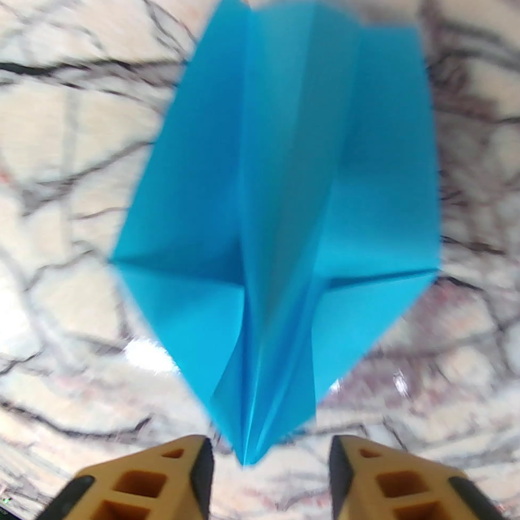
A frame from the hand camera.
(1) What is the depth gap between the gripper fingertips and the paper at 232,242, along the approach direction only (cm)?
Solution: Roughly 4.4 centimetres.
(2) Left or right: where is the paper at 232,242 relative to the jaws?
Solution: Left for the paper at 232,242.
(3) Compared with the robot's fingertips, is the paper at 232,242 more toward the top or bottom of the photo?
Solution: The paper at 232,242 is closer to the top edge than the robot's fingertips.
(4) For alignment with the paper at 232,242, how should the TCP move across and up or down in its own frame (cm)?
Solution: It's 1.5 centimetres left and 4.2 centimetres up.
